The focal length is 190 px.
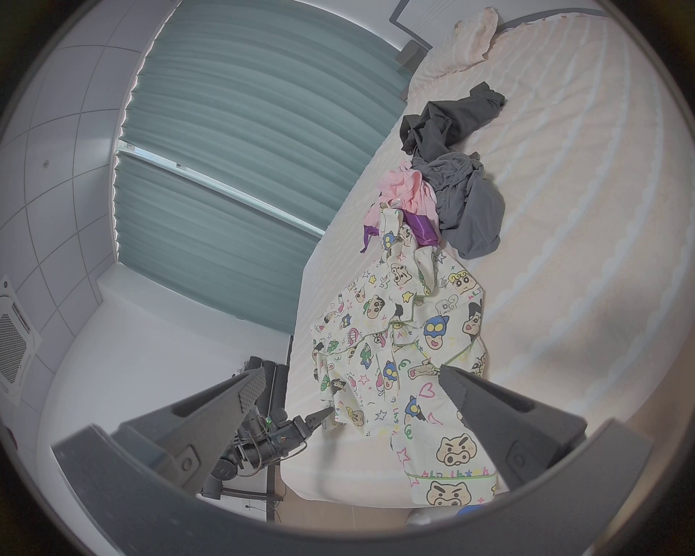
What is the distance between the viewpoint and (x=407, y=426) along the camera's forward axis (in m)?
0.220

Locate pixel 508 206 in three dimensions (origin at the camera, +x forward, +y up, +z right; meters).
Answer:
(0.222, 0.110, 0.251)

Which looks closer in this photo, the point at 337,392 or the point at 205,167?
the point at 337,392

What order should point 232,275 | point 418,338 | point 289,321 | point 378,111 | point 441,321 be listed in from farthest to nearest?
point 289,321, point 232,275, point 378,111, point 418,338, point 441,321

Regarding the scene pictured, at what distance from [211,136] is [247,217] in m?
0.800

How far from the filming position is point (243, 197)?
56.84 inches

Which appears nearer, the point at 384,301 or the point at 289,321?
the point at 384,301

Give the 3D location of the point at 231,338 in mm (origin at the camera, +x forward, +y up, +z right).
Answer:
(2081, -766, -1451)

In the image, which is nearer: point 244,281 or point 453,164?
point 453,164

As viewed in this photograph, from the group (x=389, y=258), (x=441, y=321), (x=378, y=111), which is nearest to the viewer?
(x=441, y=321)

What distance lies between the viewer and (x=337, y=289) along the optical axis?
71.5cm

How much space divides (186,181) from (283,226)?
41.06 inches

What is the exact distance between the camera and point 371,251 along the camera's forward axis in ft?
1.914

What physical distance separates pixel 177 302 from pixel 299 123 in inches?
97.24

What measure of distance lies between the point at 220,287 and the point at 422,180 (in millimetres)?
2381

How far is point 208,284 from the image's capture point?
1.957 metres

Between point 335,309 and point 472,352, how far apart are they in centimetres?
49.3

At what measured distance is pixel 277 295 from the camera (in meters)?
2.175

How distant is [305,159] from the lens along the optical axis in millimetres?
1371

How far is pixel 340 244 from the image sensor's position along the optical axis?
0.916 metres

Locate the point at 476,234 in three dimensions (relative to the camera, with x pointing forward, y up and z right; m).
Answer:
(0.240, 0.065, 0.193)

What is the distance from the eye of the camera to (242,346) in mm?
2099

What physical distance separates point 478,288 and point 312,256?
133.2cm
